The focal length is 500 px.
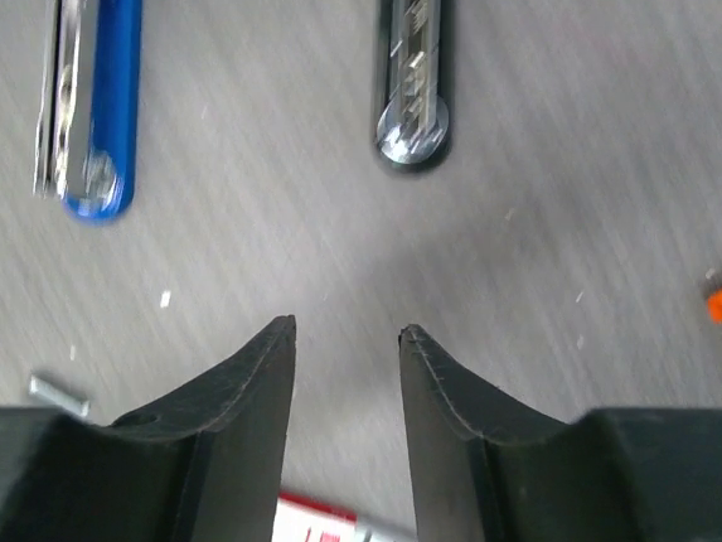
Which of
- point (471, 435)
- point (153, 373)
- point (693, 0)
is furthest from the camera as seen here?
point (153, 373)

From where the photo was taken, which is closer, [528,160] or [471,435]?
[471,435]

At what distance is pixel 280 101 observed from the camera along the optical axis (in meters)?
0.233

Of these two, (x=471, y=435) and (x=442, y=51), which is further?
(x=442, y=51)

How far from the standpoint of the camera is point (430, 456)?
88 millimetres

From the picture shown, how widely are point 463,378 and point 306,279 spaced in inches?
6.02

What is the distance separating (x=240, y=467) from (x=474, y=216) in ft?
0.580

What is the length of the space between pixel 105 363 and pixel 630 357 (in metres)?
0.264

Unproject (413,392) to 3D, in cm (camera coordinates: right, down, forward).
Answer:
(1.2, 2.7, 10.9)

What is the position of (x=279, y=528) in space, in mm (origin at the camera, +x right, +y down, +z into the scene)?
(-41, 129, 245)

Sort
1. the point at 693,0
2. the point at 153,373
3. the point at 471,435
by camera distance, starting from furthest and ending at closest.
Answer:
the point at 153,373
the point at 693,0
the point at 471,435

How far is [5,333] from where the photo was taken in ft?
0.862

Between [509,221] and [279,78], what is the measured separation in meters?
0.127

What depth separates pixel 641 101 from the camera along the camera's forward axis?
217 mm

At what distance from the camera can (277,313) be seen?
0.246 meters

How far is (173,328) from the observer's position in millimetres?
252

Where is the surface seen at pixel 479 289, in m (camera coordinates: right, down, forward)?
(0.056, 0.009, 0.234)

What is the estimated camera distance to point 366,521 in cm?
25.5

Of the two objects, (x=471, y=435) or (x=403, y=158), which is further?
(x=403, y=158)

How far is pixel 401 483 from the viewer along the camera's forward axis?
0.250 meters

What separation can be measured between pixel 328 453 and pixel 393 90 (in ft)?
0.588

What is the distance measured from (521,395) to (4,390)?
276 mm

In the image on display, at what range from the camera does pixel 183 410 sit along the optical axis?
0.260 ft
